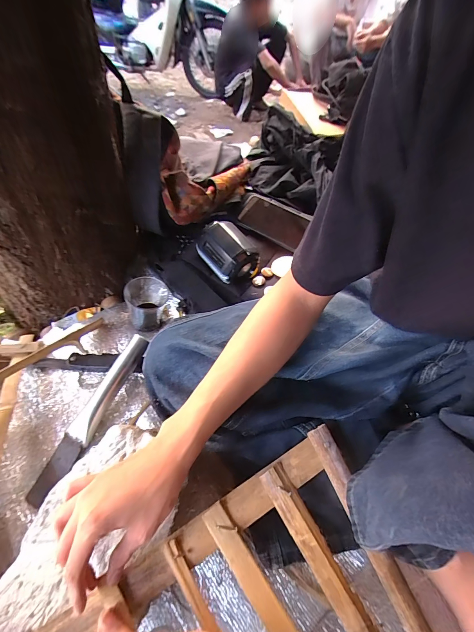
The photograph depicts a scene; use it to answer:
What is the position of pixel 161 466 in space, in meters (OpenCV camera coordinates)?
(-0.073, 0.145, 0.279)

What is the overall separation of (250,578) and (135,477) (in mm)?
157

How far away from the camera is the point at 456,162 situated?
0.207 meters

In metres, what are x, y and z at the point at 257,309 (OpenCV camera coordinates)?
(0.025, -0.007, 0.365)

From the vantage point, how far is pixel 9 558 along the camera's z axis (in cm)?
36.7

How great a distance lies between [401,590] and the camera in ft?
1.002

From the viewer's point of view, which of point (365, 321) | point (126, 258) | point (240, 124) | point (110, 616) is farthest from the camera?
point (240, 124)

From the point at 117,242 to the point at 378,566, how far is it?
1.931 ft

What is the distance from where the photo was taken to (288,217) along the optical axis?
2.009ft

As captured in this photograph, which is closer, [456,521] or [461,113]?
[456,521]

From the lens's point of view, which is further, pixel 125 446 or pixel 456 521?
pixel 125 446

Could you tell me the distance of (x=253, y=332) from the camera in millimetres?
339

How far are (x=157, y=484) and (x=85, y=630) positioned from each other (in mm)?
154

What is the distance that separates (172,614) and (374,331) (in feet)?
1.429

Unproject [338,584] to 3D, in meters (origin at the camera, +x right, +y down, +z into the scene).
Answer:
(0.104, 0.277, 0.299)

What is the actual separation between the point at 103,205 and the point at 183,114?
2431 millimetres

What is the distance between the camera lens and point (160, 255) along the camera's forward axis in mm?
635

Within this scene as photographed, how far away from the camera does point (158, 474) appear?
274 mm

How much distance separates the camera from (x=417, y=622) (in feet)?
0.961

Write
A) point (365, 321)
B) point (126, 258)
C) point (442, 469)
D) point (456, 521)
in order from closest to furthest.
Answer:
point (456, 521), point (442, 469), point (365, 321), point (126, 258)

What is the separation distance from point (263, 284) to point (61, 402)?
15.77 inches

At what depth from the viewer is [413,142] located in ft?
0.667

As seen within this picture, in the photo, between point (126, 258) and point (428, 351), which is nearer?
point (428, 351)
